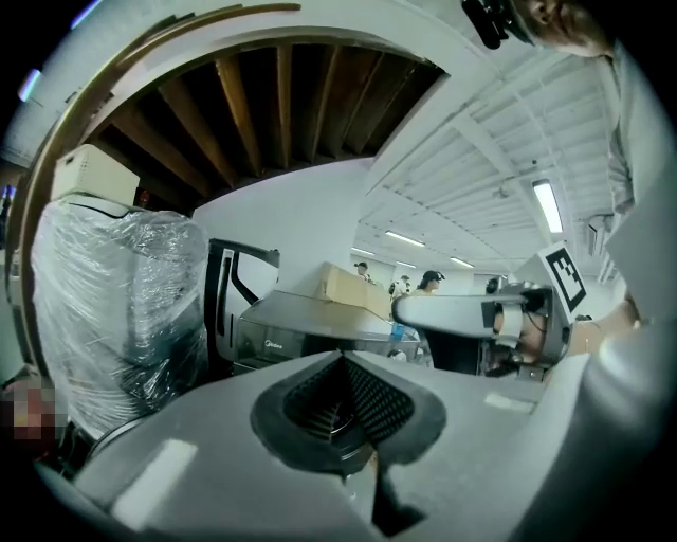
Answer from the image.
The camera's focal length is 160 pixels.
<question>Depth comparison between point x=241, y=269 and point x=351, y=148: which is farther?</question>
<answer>point x=351, y=148</answer>
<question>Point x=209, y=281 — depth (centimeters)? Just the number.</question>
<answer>85.0</answer>
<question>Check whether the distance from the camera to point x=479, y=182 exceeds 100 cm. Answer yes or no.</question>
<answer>Yes.</answer>
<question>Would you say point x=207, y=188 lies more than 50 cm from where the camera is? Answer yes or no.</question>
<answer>Yes.</answer>
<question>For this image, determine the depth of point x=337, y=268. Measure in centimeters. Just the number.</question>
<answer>113.2</answer>
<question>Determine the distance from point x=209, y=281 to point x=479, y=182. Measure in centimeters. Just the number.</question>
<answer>295.2</answer>
